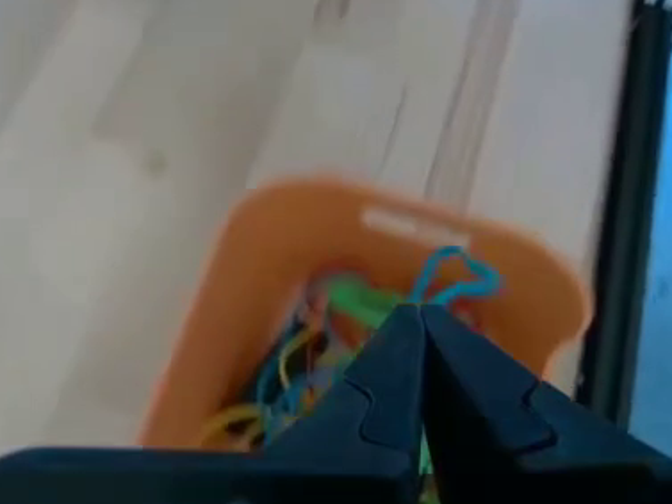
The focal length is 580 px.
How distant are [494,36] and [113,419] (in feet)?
0.986

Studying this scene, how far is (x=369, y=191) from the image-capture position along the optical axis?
225 mm

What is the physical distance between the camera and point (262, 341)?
0.278 m

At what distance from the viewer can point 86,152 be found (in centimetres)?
31.8

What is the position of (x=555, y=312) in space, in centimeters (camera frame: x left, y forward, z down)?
(-8.7, 22.8, 2.4)

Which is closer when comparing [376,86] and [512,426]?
[512,426]

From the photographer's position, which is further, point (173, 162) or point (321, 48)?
point (321, 48)

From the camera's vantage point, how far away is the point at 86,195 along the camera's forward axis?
31.0 centimetres

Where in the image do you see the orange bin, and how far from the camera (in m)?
(309,252), 0.274 m

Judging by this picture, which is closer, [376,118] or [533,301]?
[533,301]

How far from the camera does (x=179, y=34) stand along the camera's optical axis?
343 millimetres

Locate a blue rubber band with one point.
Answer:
(458, 276)

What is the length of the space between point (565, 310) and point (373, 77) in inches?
7.17

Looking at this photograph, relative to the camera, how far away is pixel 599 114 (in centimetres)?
33.1

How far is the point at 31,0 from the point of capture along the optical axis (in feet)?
1.148

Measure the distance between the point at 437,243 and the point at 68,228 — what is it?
0.634ft

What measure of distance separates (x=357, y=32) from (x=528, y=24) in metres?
0.107

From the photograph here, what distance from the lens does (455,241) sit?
23.4 cm

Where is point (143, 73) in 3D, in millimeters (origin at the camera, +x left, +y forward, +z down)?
(112, 334, -104)
